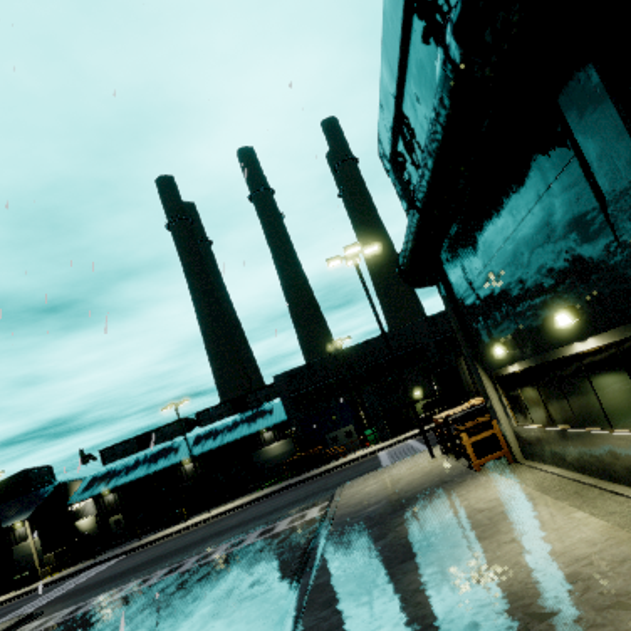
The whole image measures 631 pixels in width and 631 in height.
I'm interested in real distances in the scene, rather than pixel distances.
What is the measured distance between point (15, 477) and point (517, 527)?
62056 millimetres

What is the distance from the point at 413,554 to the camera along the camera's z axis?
10.1 meters

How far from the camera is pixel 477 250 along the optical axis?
1233 centimetres

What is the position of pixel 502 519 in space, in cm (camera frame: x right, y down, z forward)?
(360, 388, 987)

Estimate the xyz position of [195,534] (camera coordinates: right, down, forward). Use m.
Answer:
(-7.50, 14.20, 35.92)

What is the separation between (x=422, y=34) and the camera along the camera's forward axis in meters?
10.7

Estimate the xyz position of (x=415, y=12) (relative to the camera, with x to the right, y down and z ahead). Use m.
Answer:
(2.04, -6.02, 10.50)

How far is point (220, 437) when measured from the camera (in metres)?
59.6

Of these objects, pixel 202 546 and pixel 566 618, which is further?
pixel 202 546

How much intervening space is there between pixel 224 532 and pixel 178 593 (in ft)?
41.1

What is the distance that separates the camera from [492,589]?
22.9 feet

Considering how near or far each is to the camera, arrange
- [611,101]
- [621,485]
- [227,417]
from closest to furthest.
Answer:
[611,101]
[621,485]
[227,417]

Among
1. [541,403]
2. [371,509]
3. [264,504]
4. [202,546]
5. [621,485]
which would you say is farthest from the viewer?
[264,504]

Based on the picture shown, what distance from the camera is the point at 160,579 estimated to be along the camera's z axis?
22.4 m

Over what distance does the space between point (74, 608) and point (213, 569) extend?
9135 mm

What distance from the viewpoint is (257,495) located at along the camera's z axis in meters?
44.4

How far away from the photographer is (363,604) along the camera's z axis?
8553 mm

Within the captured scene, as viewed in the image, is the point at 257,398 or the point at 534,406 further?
the point at 257,398

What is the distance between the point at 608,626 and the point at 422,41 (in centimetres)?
1038

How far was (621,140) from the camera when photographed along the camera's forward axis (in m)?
5.44

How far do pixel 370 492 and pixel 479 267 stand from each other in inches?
444

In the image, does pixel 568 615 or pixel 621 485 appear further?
pixel 621 485

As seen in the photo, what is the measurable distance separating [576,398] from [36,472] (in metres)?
63.7
